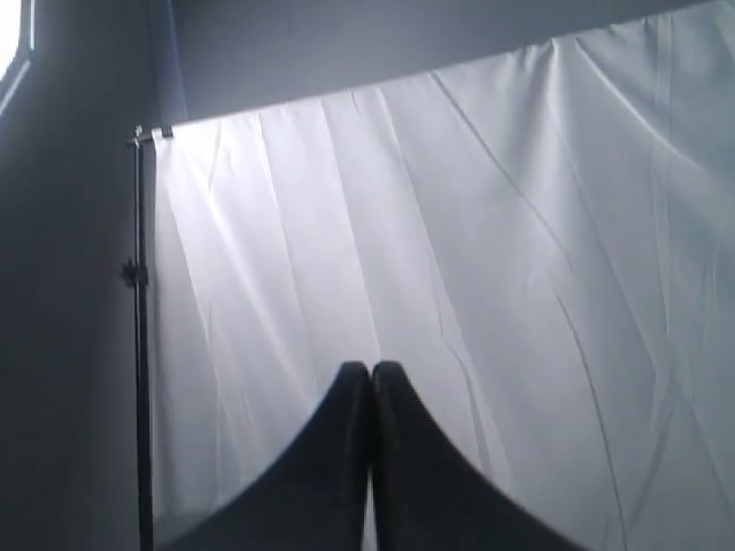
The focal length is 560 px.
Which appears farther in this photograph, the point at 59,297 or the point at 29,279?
the point at 59,297

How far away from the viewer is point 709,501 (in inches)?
30.02

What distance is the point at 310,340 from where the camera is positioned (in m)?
0.90

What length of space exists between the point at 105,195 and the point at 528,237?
0.70m

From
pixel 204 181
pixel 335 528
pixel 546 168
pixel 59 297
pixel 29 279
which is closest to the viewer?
pixel 335 528

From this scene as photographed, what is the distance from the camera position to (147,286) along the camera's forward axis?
37.54 inches

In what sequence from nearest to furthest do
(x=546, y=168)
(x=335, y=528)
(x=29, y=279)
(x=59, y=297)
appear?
(x=335, y=528), (x=29, y=279), (x=59, y=297), (x=546, y=168)

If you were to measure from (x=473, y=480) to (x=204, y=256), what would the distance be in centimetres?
92.1

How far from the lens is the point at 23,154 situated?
2.534 feet

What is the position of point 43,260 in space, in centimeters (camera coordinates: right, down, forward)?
(-44.7, 1.5, 79.0)

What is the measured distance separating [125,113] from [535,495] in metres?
0.96

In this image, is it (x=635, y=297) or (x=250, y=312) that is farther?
(x=250, y=312)

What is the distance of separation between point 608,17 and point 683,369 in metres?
0.69

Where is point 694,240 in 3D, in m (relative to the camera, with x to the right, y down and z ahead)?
(0.482, -0.013, 0.840)

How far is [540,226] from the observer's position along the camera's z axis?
34.83 inches

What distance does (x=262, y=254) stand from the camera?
3.075 feet

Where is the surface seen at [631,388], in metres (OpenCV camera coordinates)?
(0.375, 0.197, 0.807)

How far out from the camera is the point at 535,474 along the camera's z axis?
800 millimetres

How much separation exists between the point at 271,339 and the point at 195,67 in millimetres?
709

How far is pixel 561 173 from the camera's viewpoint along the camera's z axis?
888 millimetres

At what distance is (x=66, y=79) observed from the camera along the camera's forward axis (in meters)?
0.89

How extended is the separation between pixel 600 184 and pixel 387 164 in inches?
13.12

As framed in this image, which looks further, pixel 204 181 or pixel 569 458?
pixel 204 181
